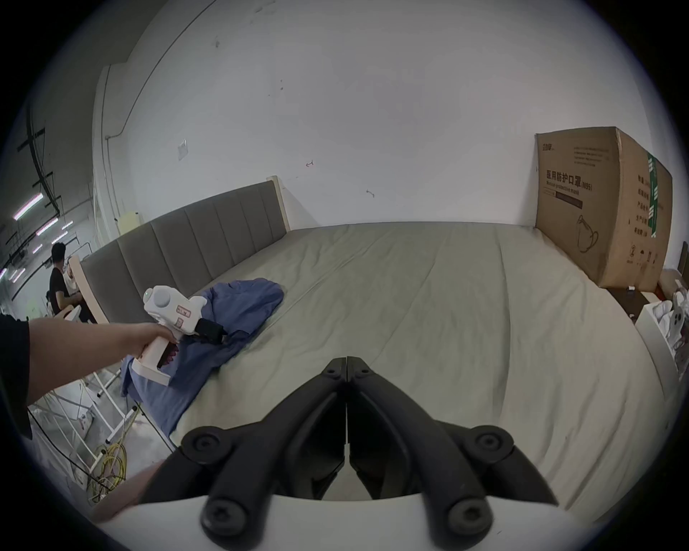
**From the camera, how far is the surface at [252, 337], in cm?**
42.7 centimetres

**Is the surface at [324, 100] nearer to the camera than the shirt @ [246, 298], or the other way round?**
The shirt @ [246, 298]

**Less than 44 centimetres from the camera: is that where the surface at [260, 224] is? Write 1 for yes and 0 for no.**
0

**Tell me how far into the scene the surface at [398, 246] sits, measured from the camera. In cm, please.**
74.4 centimetres

